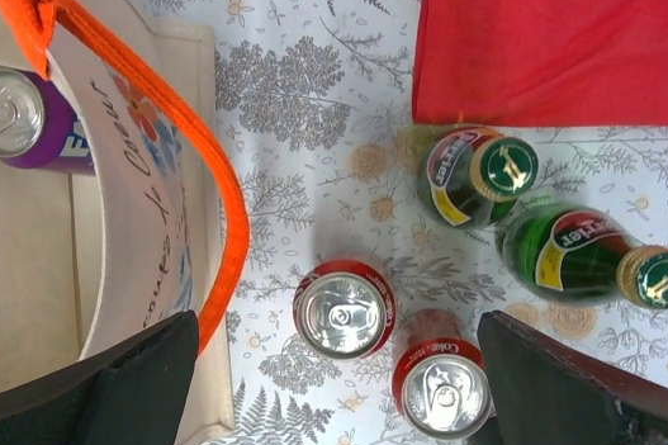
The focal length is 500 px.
What's the forward offset of the Perrier bottle at (x=565, y=251) from the fingertips along the tool axis?
A) 28 millimeters
B) 96 millimeters
C) 52 millimeters
D) 15 millimeters
-> B)
What is the fingertip distance to the bag at (x=140, y=241)?
A) 24 millimeters
B) 110 millimeters
C) 51 millimeters
-> B)
How much space is there between your fingertips and the red cloth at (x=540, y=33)?
A) 31 millimeters
B) 147 millimeters
C) 321 millimeters
D) 67 millimeters
-> C)
Tell me the sideways distance I'd have to cover to line up with the orange handle.
A) 109 millimeters to the right
B) 109 millimeters to the left
-> B)
How long is a straight line from the fingertips to the red can at (x=342, y=299)?
A) 77 millimeters
B) 150 millimeters
C) 290 millimeters
D) 40 millimeters
-> B)
